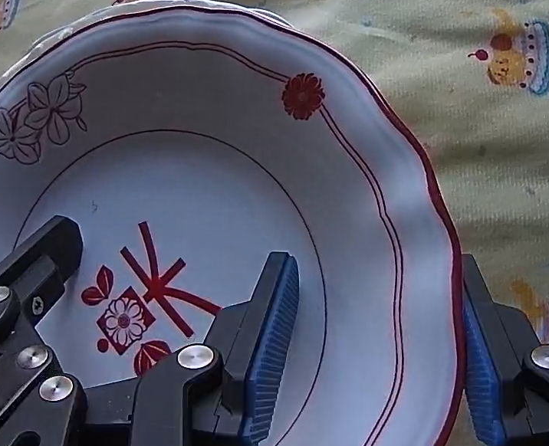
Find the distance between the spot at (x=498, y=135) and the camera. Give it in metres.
Depth: 0.157 m.

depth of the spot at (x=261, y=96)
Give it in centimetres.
Roughly 12.7 cm from the viewpoint.

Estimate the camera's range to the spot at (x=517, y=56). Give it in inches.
About 6.4 in.

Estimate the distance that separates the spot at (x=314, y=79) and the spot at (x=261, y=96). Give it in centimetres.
About 1.7 cm apart.

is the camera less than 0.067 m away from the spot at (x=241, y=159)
nope

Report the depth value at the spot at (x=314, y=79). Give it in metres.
0.118 m, roughly.

